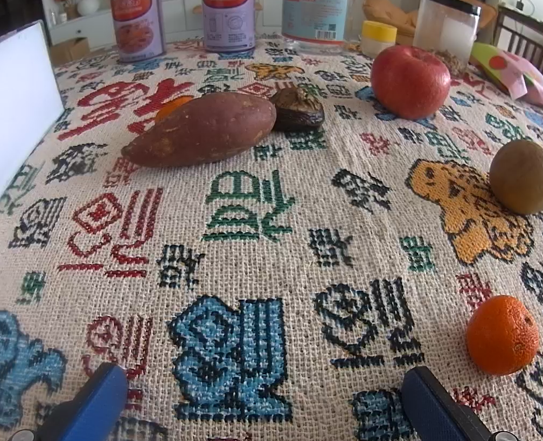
estimated depth of the woven cream tablecloth @ <245, 252>: 6 inches
distance from camera to the small round orange tangerine @ <502, 342>: 4 inches
lens-to-large red apple @ <411, 82> distance: 9 inches
distance camera to the long reddish-brown sweet potato @ <202, 132>: 7 inches
more distant: the surface at <340, 300> or the surface at <249, 95>: the surface at <249, 95>
